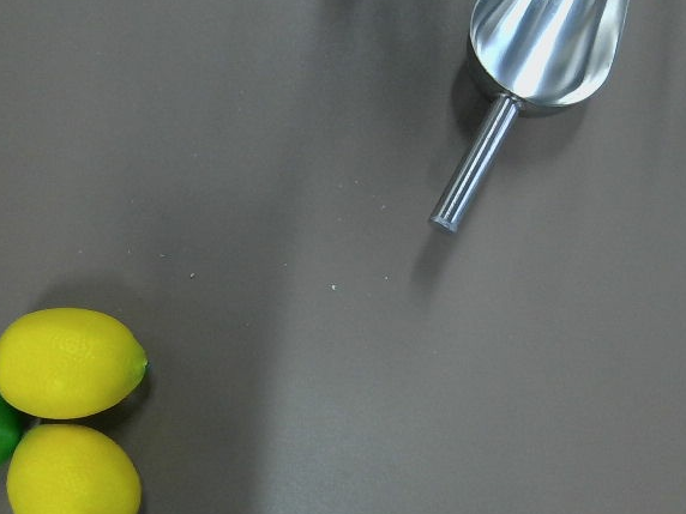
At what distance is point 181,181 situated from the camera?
38.6cm

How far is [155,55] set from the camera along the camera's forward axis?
0.39 meters

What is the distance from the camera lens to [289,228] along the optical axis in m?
0.39

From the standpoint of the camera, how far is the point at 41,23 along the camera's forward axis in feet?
1.27

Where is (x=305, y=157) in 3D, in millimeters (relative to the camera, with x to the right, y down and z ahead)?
(-26, -70, 387)

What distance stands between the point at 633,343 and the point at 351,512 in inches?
9.04

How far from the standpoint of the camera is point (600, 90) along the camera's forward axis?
1.280ft

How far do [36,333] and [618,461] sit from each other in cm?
38.9

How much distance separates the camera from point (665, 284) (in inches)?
15.27

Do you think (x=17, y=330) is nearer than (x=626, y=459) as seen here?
Yes

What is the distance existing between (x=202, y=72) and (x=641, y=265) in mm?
337

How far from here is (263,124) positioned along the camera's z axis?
1.272 ft

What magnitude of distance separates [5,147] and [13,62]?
0.06 meters

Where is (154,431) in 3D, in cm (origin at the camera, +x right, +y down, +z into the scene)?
(-12.9, 12.0, 38.4)

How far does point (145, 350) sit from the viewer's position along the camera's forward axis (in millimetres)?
384

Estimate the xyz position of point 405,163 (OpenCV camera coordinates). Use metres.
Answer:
(0.044, -0.066, 0.388)

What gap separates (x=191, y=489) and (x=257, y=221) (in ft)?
0.62

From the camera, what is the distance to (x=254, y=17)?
1.277 ft

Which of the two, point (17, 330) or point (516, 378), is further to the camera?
point (516, 378)

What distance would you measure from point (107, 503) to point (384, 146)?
0.28 metres
